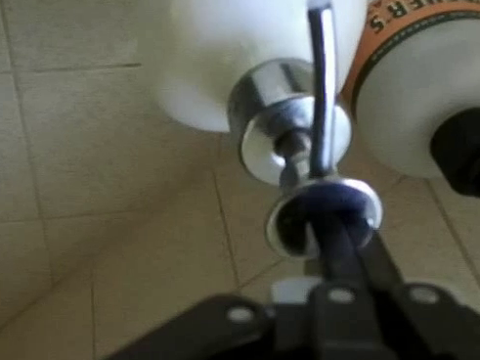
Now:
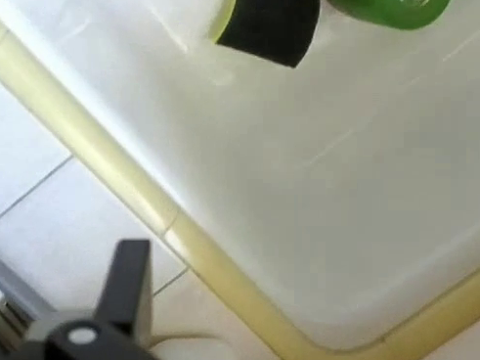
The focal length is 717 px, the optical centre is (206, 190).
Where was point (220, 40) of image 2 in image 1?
out of view
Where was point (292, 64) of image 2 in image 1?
out of view
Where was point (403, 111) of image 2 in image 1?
out of view
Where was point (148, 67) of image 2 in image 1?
out of view
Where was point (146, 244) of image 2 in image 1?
moved
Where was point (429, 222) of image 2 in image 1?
out of view
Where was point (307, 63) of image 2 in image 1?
out of view
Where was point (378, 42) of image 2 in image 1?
out of view
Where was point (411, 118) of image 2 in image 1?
out of view
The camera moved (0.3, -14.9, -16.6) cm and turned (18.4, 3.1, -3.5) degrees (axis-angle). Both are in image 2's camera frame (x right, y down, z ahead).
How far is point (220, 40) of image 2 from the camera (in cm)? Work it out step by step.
In image 1: out of view, so can't triangulate
Depth by eye ≈ 56.7 cm
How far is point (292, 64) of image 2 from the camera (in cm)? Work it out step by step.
In image 1: out of view, so can't triangulate
Depth by eye ≈ 58.2 cm
